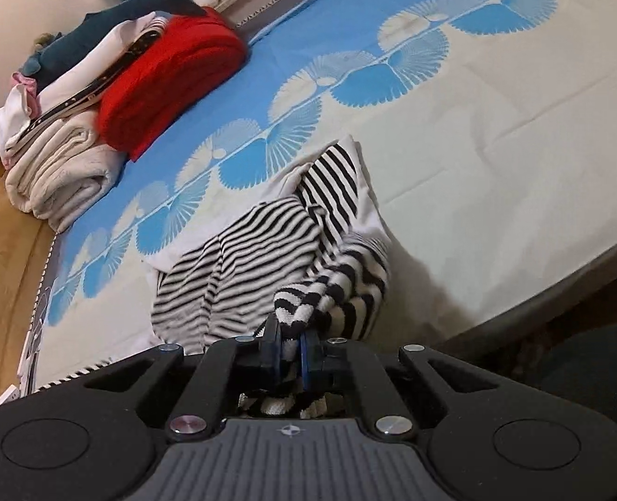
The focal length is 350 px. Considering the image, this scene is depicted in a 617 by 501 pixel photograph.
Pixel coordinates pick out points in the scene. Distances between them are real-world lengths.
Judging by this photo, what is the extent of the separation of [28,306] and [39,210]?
1.358ft

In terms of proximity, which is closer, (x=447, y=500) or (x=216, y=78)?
(x=447, y=500)

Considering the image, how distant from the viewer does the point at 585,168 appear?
304 mm

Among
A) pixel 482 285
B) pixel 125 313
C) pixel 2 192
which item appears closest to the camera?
pixel 482 285

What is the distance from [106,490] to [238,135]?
2.635 ft

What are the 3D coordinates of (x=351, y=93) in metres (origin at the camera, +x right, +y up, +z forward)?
(0.084, 0.294, 0.605)

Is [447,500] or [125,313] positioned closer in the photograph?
[447,500]

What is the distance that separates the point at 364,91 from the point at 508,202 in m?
0.358

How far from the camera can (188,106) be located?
42.07 inches

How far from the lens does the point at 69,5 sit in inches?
39.35

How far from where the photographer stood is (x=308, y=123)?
0.633 meters

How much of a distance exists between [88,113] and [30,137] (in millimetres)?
283

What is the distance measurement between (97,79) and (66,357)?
0.926 metres

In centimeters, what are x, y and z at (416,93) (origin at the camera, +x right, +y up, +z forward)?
(18.0, 25.6, 51.2)

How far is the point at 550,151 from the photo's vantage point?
13.38 inches

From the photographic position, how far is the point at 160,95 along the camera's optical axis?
974 millimetres

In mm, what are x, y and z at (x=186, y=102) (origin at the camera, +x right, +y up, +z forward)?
(-402, 492, 1035)

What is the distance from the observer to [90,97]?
3.231 ft

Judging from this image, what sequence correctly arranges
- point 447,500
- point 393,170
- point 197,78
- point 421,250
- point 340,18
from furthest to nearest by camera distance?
1. point 197,78
2. point 340,18
3. point 393,170
4. point 421,250
5. point 447,500

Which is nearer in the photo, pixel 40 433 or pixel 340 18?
pixel 40 433

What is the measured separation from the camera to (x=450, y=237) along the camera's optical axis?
14.76 inches

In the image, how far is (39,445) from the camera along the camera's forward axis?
0.132 feet

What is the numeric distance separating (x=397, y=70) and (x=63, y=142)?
3.879 ft
